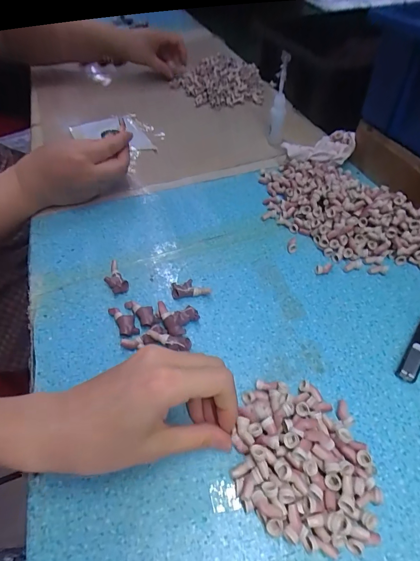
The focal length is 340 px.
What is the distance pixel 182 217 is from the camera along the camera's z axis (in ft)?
1.34

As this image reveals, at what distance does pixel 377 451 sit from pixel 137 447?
0.558 ft

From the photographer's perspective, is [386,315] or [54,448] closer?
[54,448]

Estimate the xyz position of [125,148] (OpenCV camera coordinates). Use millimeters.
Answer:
(-102, -159, 412)

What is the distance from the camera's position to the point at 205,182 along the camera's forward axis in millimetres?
453

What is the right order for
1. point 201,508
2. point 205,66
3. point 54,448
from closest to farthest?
point 54,448 → point 201,508 → point 205,66

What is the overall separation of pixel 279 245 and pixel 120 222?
18.6 cm

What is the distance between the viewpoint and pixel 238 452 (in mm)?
246

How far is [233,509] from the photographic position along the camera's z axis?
225mm

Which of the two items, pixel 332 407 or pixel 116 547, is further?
pixel 332 407

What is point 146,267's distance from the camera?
0.36 metres

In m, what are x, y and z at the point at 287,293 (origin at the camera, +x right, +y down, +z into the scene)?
(0.076, 0.012, 0.337)

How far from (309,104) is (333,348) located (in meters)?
0.42

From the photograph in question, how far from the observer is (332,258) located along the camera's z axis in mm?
361

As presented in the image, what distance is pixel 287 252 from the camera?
1.216 feet

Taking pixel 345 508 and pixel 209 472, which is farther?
pixel 209 472

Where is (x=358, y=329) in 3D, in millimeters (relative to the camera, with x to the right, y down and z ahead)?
(134, 44, 310)

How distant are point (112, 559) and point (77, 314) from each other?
191 mm

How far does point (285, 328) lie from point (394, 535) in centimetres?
15.8

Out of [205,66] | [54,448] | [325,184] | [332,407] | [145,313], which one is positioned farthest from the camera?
[205,66]

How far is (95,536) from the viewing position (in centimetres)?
21.5

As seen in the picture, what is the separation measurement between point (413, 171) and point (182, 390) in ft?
1.18

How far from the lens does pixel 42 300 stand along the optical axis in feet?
1.10
